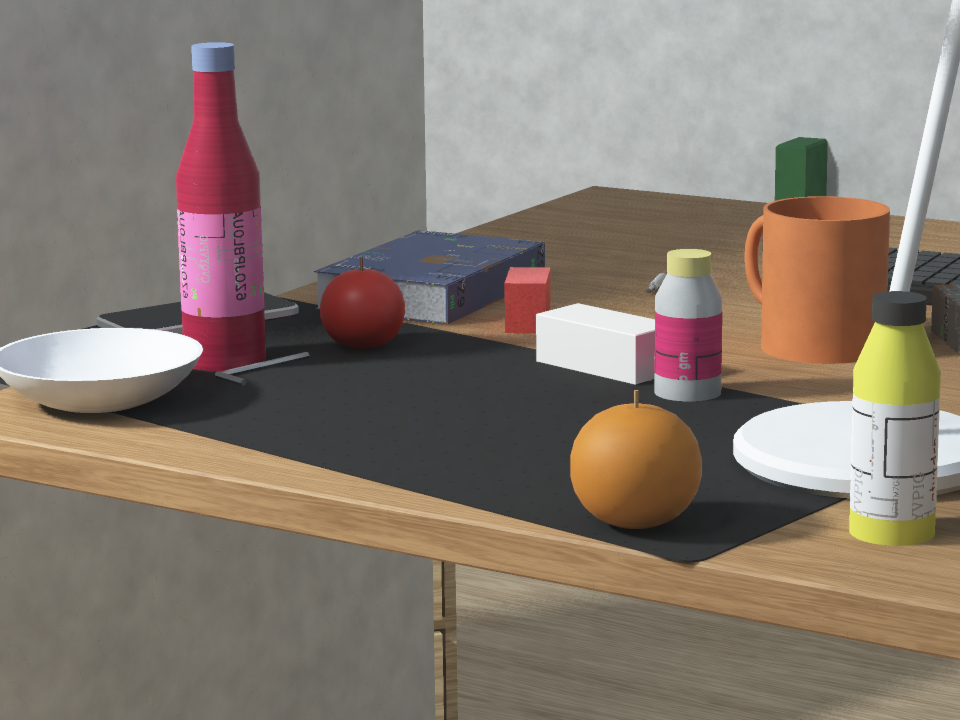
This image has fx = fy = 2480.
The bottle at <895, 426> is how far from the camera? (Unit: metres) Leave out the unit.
1.38
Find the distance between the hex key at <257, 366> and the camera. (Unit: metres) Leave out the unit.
1.78
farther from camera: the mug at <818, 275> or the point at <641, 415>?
mug at <818, 275>
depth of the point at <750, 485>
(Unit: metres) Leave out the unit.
1.51
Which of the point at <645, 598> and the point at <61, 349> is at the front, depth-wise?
point at <645, 598>
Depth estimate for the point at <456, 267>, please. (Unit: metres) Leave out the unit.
1.96
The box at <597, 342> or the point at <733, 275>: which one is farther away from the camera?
point at <733, 275>
